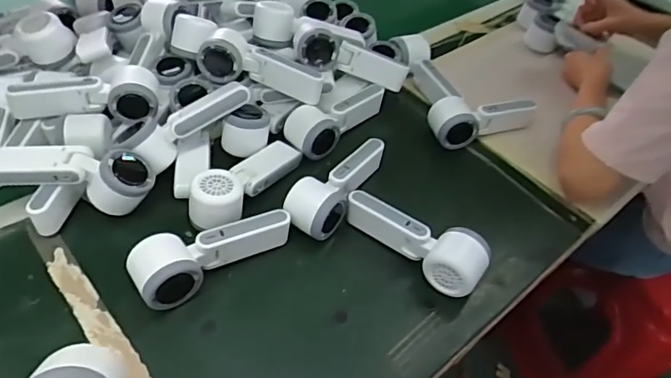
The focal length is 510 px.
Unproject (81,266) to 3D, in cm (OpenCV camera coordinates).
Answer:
(-26.3, 8.0, 52.8)

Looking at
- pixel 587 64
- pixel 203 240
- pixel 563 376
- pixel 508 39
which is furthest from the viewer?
pixel 563 376

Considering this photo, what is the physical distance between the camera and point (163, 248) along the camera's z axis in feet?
1.65

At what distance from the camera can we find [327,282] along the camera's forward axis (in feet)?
1.80

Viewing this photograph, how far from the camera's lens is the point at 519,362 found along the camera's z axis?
124.6 centimetres

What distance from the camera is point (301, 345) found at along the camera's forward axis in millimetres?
502

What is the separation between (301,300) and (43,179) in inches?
11.73

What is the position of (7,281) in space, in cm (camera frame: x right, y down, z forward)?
(-32.1, 9.0, 49.9)

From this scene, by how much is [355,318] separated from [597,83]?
524 mm

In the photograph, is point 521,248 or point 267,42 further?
point 267,42

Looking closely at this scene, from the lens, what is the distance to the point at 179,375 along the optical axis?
0.46 meters

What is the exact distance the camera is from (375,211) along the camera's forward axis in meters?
0.57

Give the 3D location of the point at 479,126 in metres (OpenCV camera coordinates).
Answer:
(0.201, -0.087, 0.714)

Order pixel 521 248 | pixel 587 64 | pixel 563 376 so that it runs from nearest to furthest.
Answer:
pixel 521 248
pixel 587 64
pixel 563 376

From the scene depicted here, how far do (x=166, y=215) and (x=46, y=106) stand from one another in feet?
0.67

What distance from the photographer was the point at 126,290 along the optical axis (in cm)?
51.1

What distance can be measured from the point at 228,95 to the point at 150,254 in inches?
8.38

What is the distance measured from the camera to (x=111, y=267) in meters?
0.53

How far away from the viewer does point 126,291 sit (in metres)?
0.51

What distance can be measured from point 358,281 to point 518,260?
0.596ft

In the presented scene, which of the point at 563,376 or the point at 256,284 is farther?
the point at 563,376

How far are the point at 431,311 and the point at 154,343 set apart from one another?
0.28 metres
